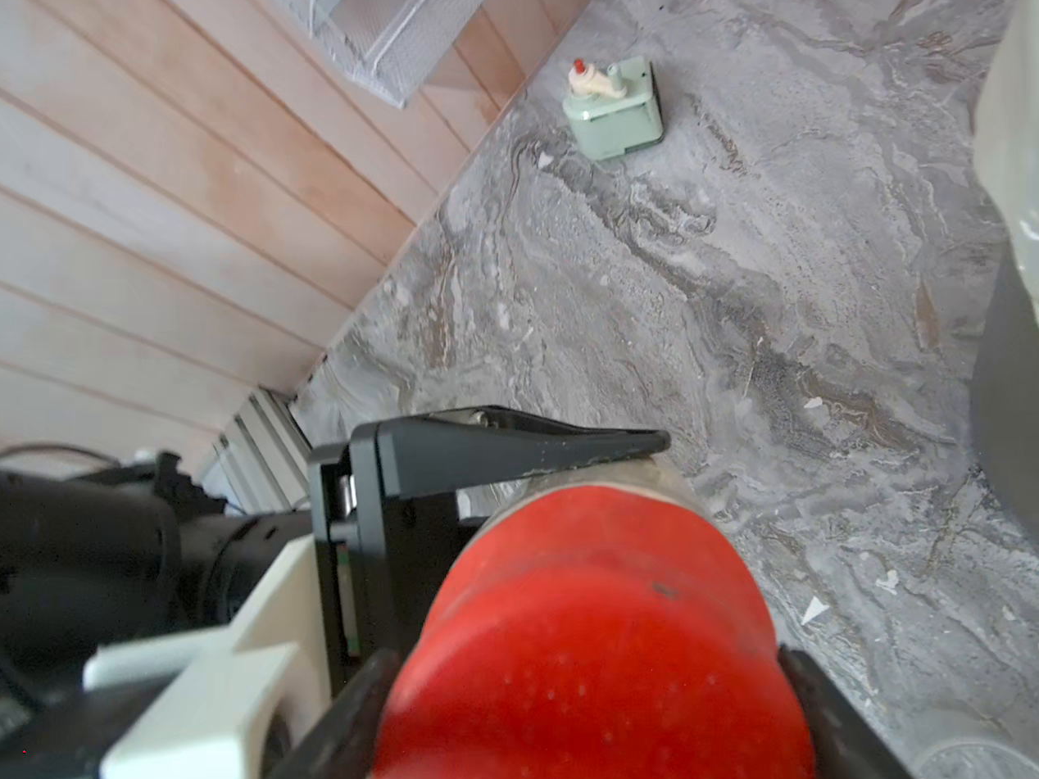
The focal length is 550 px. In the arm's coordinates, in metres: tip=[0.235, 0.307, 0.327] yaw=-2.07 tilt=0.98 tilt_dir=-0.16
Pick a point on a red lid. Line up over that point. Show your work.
Red lid: pixel (590, 676)
Spot straight below the gripper: (598, 684)
Error right in the picture ~ 0.012 m
Error up in the picture ~ 0.002 m
Picture right, in the arm's axes = (cos(yaw), sin(yaw)) = (cos(-2.07), sin(-2.07)) = (-0.479, -0.878)
Picture up, in the arm's axes = (-sin(yaw), cos(yaw)) = (0.878, -0.479)
Move = error right * picture right + error up * picture up = 0.012 * (-0.479, -0.878) + 0.002 * (0.878, -0.479) = (-0.004, -0.011) m
New position = tip + move = (0.235, 0.307) + (-0.004, -0.011) = (0.231, 0.296) m
Length of the move = sqrt((-0.004)**2 + (-0.011)**2) = 0.012 m
Lined up before the move (within 0.02 m)? 0.012 < 0.02, so yes
